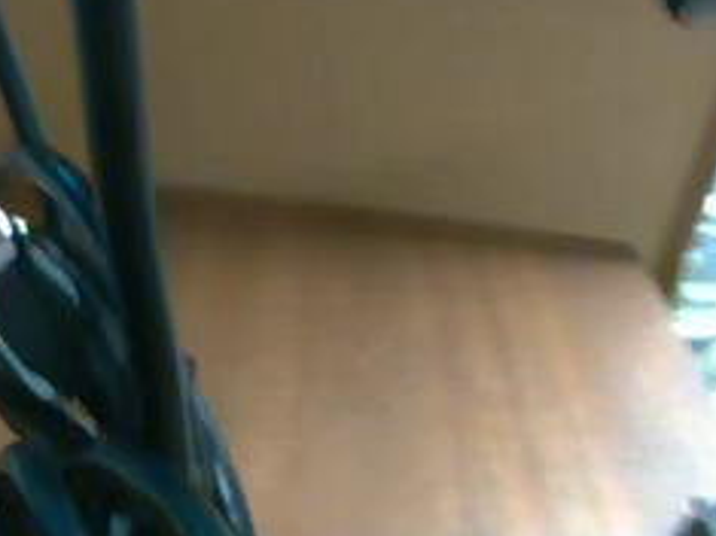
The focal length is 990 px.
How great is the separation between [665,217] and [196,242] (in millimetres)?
398

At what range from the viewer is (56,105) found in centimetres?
81.9

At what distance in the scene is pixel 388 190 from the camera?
85.6 cm

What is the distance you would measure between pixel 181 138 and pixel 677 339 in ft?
1.39

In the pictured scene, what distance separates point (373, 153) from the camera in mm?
840

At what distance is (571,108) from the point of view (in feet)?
2.69

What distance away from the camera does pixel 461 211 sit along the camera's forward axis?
866mm

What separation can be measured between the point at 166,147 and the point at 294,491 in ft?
1.31

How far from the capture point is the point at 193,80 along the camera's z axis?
0.81 meters

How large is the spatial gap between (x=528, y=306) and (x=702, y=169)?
0.688ft

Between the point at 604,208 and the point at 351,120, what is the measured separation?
227 millimetres

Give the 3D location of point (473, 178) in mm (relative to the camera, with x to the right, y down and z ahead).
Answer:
(94, -75, 852)

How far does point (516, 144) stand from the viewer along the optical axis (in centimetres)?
83.5

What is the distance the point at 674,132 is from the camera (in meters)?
0.83

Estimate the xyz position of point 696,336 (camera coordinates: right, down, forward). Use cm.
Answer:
(71.7, 15.0, 220.5)

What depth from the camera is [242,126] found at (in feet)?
2.71

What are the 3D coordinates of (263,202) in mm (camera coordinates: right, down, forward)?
(-83, -55, 847)
